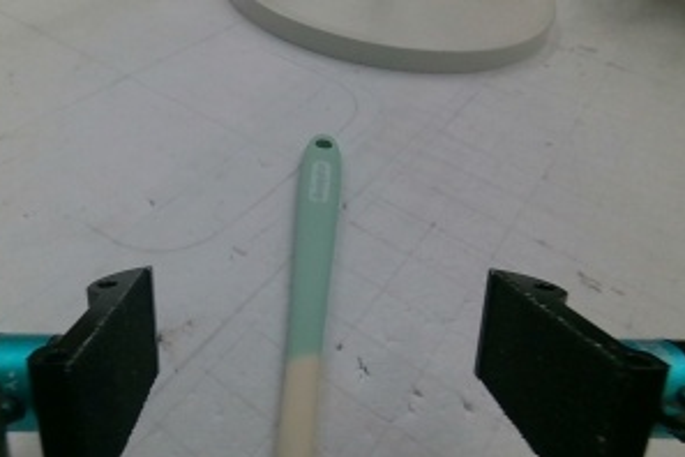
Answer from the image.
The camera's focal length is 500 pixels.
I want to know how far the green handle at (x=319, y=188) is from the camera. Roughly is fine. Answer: It's 18 centimetres away.
